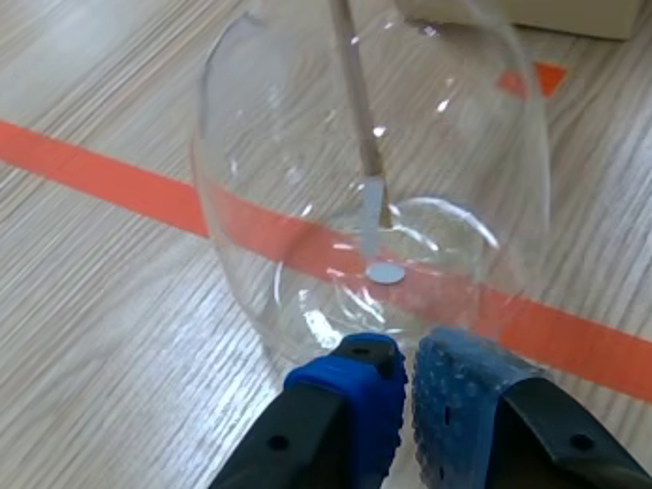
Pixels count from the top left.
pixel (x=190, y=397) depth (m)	0.227
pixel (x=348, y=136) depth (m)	0.169
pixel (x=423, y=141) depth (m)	0.176
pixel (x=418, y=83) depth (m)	0.169
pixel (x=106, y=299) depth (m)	0.260
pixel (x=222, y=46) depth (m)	0.174
